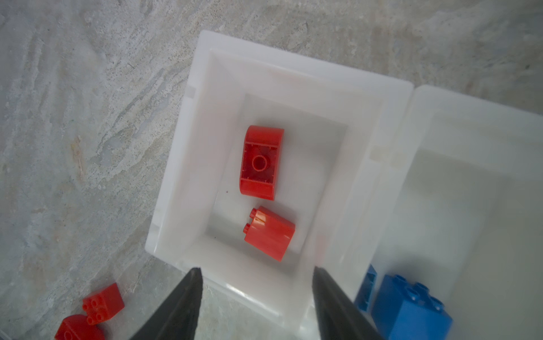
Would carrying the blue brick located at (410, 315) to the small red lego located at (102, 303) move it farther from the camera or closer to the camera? farther
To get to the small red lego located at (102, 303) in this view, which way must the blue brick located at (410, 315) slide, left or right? left
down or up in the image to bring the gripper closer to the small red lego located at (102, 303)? down
